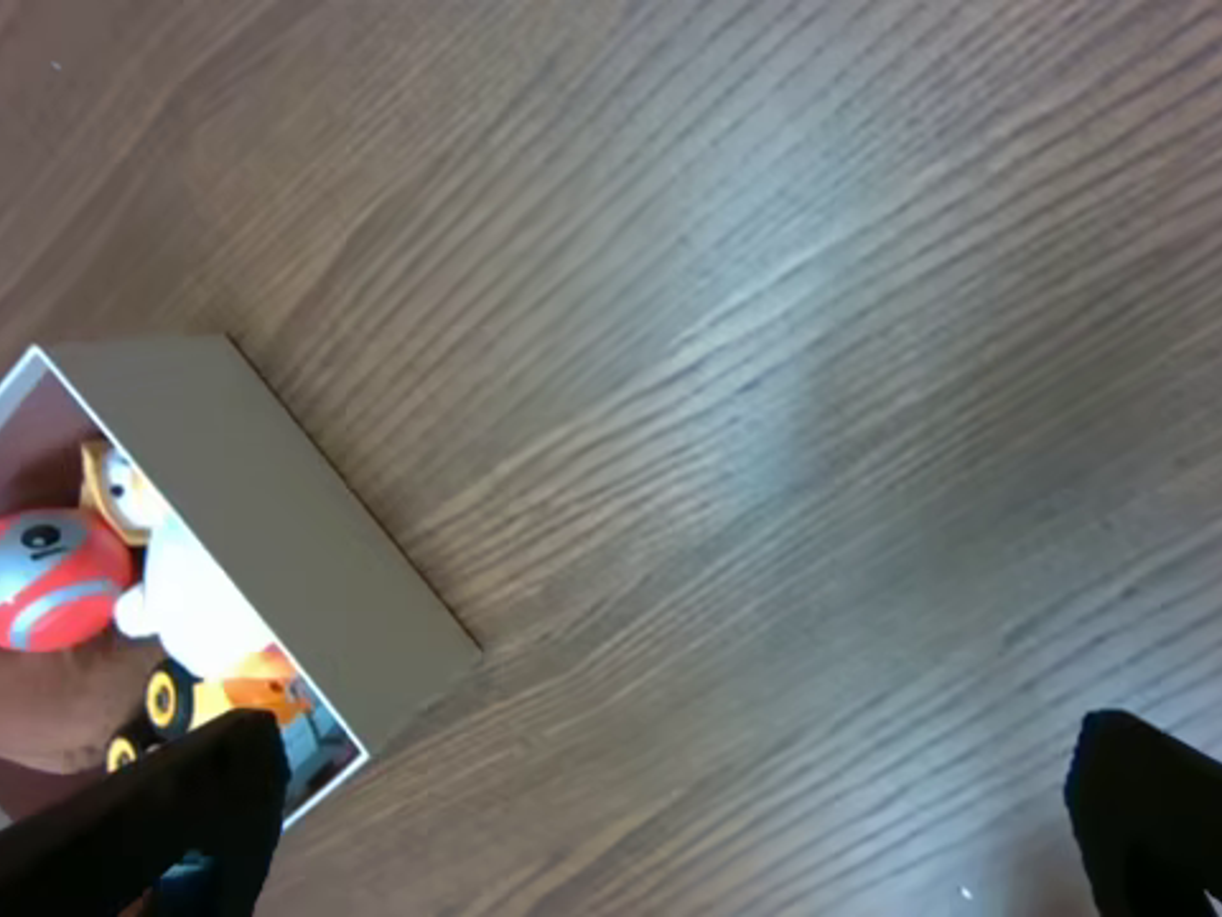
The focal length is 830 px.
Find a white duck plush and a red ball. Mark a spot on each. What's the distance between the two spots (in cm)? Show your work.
White duck plush: pixel (189, 610), depth ≈ 32.7 cm
Red ball: pixel (47, 564), depth ≈ 32.5 cm
Offset across the image ≈ 5.9 cm
Depth offset = 32.7 − 32.5 = 0.2 cm
Total distance = √(offset across the image² + depth offset²) = √(5.9² + 0.2²) = 5.9 cm
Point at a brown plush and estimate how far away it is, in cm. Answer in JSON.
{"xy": [36, 704], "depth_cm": 34.9}
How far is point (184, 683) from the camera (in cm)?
34.9
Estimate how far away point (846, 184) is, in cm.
30.3
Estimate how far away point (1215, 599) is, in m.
0.30
